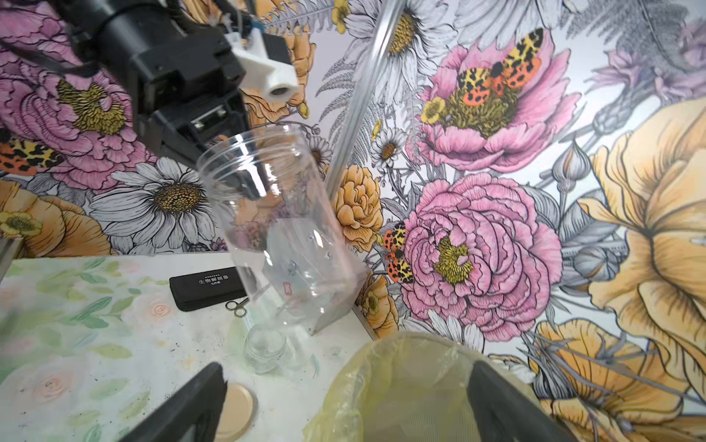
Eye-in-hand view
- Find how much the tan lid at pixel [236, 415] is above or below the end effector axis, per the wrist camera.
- Offset is 35.4 cm down.
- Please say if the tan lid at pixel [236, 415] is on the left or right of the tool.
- Should be left.
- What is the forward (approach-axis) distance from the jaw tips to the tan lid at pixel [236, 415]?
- 17.8 cm from the fingertips.
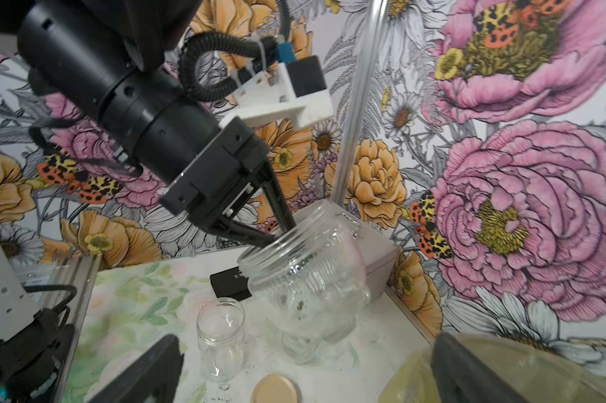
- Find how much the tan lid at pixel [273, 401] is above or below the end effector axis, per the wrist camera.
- Offset is 39.8 cm down.
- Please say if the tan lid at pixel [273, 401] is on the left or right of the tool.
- Should be left.
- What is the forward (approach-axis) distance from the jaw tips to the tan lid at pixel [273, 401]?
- 18.5 cm from the fingertips.
